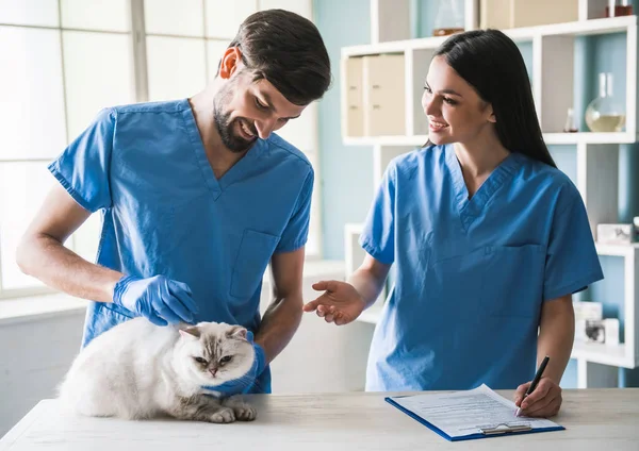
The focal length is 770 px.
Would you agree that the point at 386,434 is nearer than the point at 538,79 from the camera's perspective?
Yes

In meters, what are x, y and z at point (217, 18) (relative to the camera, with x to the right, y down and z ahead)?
(-0.53, -1.08, 4.02)

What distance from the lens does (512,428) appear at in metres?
1.41

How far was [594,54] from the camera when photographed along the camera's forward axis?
10.2ft

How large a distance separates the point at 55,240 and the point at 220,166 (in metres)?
0.38

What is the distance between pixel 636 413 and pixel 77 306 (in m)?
2.34

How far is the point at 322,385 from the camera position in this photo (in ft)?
13.0

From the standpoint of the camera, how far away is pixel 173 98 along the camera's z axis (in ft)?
12.4

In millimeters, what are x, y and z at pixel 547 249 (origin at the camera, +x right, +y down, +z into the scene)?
(525, 55, 1774)

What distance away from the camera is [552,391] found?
1499 mm

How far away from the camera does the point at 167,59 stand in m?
3.83

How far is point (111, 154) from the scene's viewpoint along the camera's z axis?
64.5 inches

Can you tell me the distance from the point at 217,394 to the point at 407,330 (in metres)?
0.52

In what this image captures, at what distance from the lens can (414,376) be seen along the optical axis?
1.83m

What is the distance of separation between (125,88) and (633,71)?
2258 millimetres

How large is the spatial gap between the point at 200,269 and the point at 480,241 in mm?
653

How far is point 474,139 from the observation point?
6.10 feet

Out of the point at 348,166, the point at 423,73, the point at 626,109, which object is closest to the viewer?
the point at 626,109

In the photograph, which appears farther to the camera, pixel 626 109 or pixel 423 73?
pixel 423 73

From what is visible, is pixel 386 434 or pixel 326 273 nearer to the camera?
pixel 386 434

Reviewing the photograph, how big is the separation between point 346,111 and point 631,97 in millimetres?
1371

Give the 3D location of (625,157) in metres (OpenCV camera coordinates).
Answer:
(1.21, -0.27, 3.04)

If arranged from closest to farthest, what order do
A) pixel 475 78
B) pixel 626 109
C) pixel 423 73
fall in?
pixel 475 78 < pixel 626 109 < pixel 423 73
